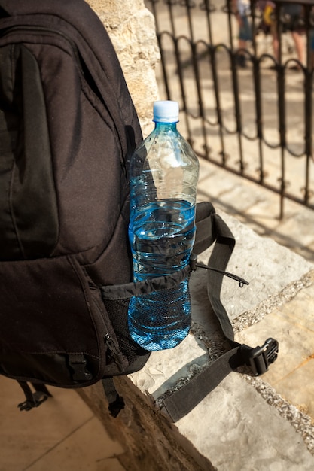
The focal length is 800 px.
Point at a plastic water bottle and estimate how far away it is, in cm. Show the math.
Location: (162, 229)
Opposite edges: (157, 349), (166, 101)
Span in pixels = sqrt((166 - 157)^2 + (349 - 101)^2) = 248 px
Physical span ≈ 33.3 cm
Distance = focal length * physical span / span in pixels = 800 * 33.3 / 248 = 107.4 cm
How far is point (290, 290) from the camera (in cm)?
110.9
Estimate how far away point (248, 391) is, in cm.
97.7
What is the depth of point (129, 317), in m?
0.984
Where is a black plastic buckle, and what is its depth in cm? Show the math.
Location: (263, 357)
Opposite edges: (252, 371), (275, 340)
Span in pixels = sqrt((275 - 252)^2 + (371 - 340)^2) = 39 px
Physical span ≈ 4.7 cm
Distance = focal length * physical span / span in pixels = 800 * 4.7 / 39 = 96.4 cm
